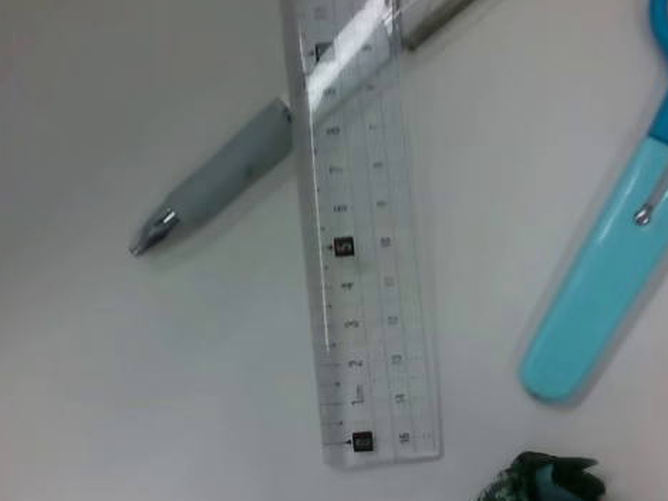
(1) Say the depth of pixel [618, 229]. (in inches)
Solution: about 8.2in
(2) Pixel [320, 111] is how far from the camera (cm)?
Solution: about 22.2cm
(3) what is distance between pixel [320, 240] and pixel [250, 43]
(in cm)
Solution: about 5.8cm
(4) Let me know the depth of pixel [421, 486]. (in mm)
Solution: about 214mm
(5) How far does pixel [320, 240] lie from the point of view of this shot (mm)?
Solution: about 221mm
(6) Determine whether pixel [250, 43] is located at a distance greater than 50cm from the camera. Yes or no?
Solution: no
